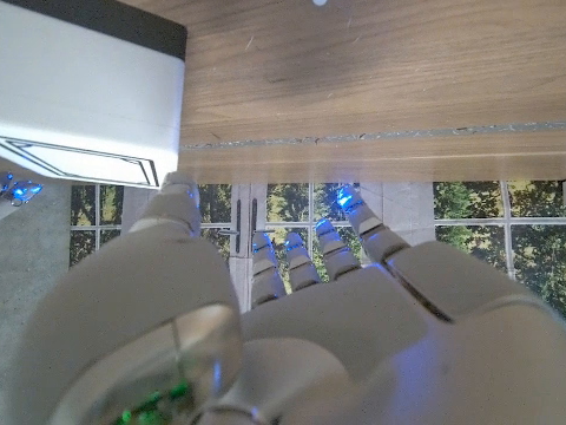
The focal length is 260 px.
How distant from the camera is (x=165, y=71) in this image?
0.18 metres

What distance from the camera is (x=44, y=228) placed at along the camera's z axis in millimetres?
859

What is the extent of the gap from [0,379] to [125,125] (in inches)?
40.10

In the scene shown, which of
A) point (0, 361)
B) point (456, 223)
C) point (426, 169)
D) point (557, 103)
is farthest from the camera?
point (0, 361)

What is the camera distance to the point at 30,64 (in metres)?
0.16

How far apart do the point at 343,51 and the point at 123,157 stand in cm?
16.7

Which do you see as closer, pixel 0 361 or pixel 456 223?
pixel 456 223

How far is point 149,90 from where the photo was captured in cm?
17.1

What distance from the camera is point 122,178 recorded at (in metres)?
0.26

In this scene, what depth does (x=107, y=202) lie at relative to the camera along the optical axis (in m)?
0.87

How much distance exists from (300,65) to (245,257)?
1.697 feet

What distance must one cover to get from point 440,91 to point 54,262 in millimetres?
1111

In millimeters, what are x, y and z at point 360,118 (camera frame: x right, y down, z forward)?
(86, -95, 288)

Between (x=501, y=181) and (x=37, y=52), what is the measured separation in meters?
0.66

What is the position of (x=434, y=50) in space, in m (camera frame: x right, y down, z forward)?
(0.107, -0.104, 0.181)

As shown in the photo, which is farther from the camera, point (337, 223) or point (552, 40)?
point (337, 223)

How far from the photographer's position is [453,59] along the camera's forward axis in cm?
18.7

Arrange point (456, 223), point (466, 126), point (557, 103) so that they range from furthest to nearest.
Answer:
point (456, 223) > point (466, 126) > point (557, 103)

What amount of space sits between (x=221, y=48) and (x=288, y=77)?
57mm

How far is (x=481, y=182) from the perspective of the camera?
0.51 meters

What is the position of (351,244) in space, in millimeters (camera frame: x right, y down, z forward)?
(156, 67, 581)

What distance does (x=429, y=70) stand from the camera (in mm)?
201

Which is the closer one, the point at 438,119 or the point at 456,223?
the point at 438,119
